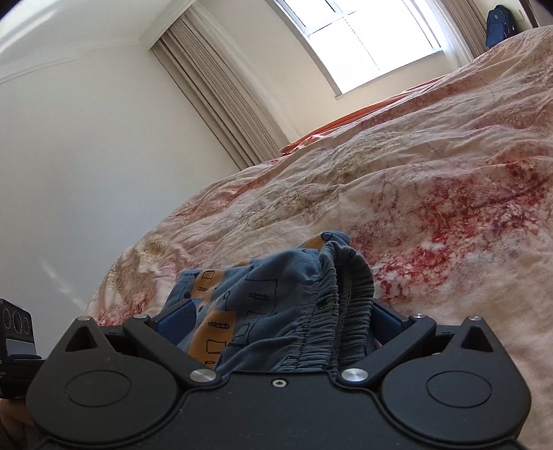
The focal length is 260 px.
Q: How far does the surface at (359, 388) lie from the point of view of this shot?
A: ~52 mm
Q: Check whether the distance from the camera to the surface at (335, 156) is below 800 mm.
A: yes
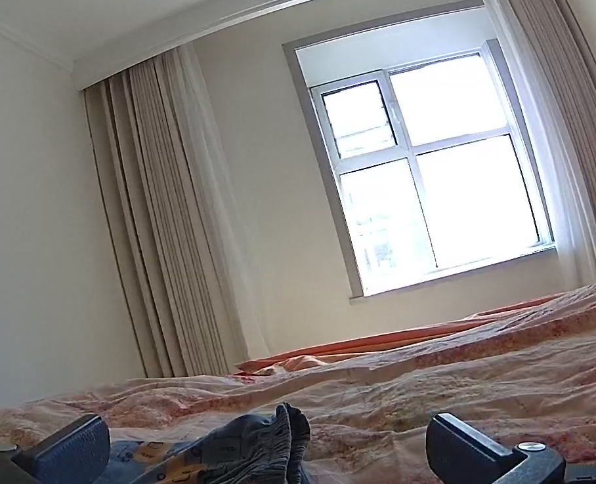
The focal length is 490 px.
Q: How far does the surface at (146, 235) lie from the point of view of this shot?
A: ~2934 mm
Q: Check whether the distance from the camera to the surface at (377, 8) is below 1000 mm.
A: no
